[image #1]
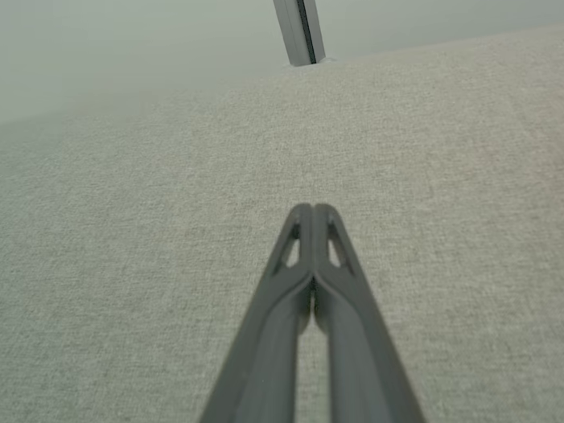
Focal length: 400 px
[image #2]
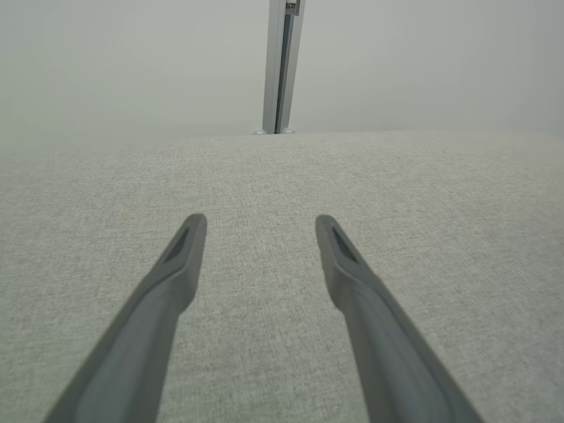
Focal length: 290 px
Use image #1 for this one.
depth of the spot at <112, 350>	18.6 centimeters
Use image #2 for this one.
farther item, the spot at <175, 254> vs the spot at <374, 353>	the spot at <175, 254>
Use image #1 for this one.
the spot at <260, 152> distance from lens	26.9 centimeters
